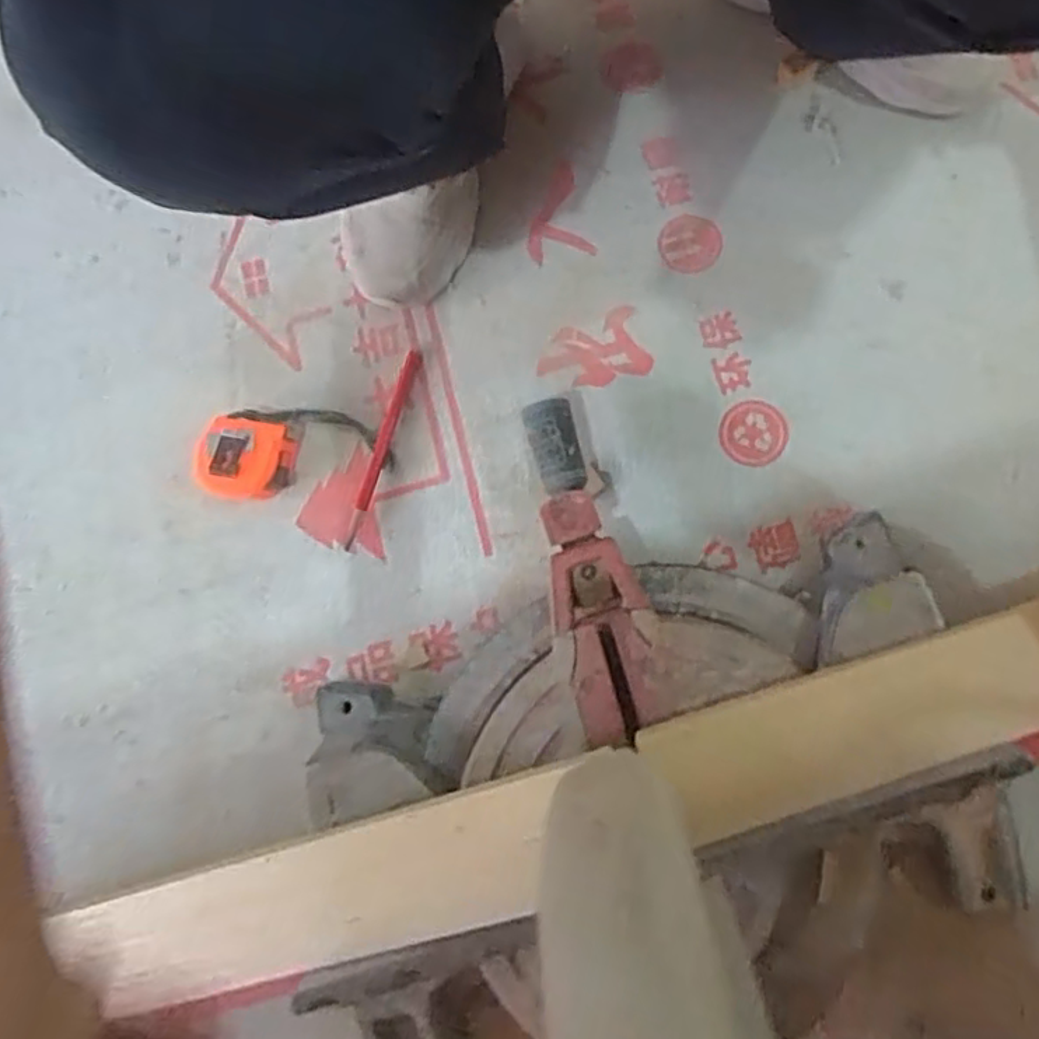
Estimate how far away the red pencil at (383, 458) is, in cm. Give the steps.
Edge pixels: (414, 348), (347, 551)
Physical size across the view ≈ 17.0 cm
Apparent size = √((414 - 347)² + (551 - 348)²) = 214 px
Focal length ≈ 790 px
Depth = focal length × physical size / apparent size = 790 × 17.0 / 214 = 62.8 cm
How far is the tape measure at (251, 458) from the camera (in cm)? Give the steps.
Edge pixels: (192, 458), (297, 457)
Physical size across the view ≈ 8.1 cm
Apparent size = √((297 - 192)² + (458 - 457)²) = 105 px
Depth = focal length × physical size / apparent size = 790 × 8.1 / 105 = 60.9 cm
